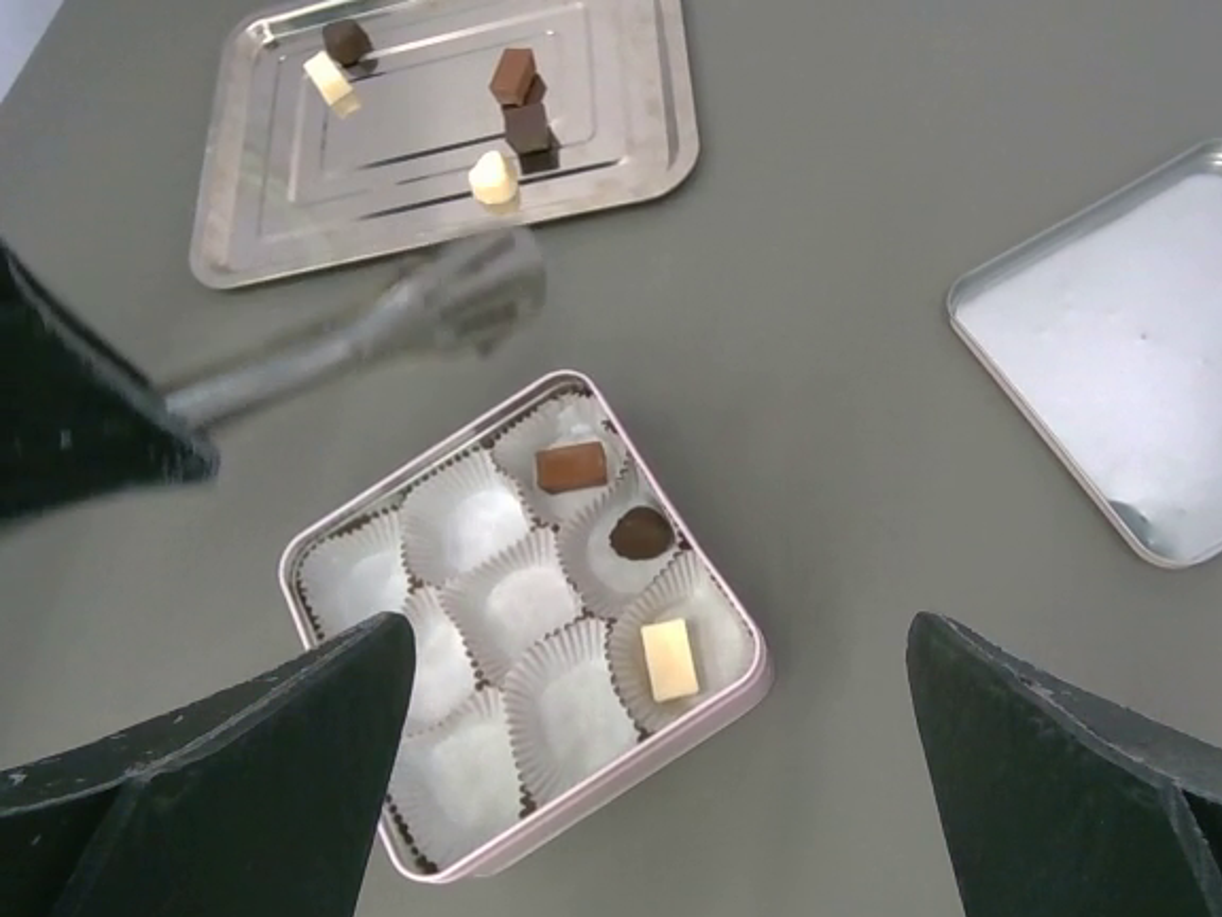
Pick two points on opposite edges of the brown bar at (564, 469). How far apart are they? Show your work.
Physical size ≈ 3.5 cm
Edge pixels: (538, 473), (605, 463)
Apparent size = √((605 − 538)² + (473 − 463)²) = 68 px
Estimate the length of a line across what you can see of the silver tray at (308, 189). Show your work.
Physical size ≈ 34.8 cm
Edge pixels: (206, 158), (685, 57)
Apparent size = √((685 − 206)² + (158 − 57)²) = 490 px
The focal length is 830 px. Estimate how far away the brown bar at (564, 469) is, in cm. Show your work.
Depth = focal length × physical size ÷ apparent size = 830 × 3.5 ÷ 68 = 42.7 cm
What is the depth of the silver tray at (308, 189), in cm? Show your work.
Depth = focal length × physical size ÷ apparent size = 830 × 34.8 ÷ 490 = 58.9 cm
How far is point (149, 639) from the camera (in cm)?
46.7
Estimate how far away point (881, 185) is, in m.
0.482
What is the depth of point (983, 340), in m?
0.436
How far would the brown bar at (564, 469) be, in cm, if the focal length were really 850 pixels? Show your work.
Depth = focal length × physical size ÷ apparent size = 850 × 3.5 ÷ 68 = 43.8 cm
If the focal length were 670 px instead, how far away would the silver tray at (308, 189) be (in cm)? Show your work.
Depth = focal length × physical size ÷ apparent size = 670 × 34.8 ÷ 490 = 47.6 cm
